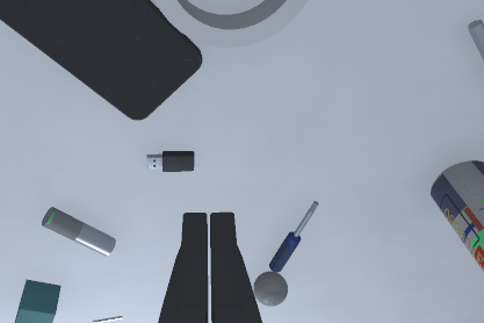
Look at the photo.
I need the distance from the fingertips to the plug.
roughly 22.1 centimeters
What forward distance along the tool axis separates the fingertips from the ball?
roughly 20.1 centimeters
Is it a move to the right to line the TCP up with the battery? True or false?
false
how far forward along the gripper's pointing direction is the phone relative to the finger tips
roughly 17.7 centimeters
